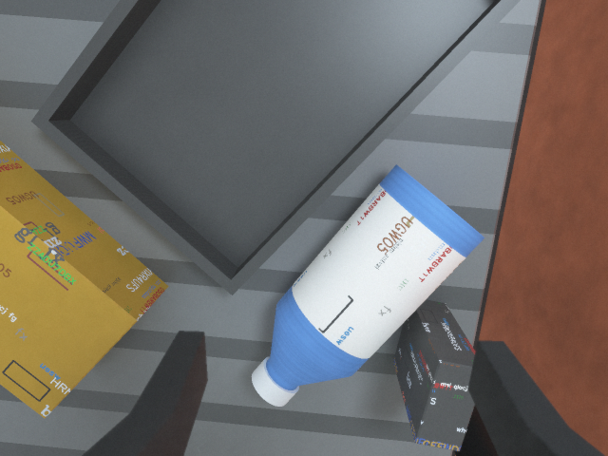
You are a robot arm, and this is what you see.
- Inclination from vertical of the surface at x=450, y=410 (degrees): 90 deg
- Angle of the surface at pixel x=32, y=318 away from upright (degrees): 90 deg
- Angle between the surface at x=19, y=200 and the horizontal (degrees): 90 deg
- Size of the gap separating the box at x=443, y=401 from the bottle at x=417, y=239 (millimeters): 8 mm
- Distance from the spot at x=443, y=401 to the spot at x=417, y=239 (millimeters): 87 mm
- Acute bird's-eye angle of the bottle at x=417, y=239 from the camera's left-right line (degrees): 51 deg
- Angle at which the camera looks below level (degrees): 75 deg
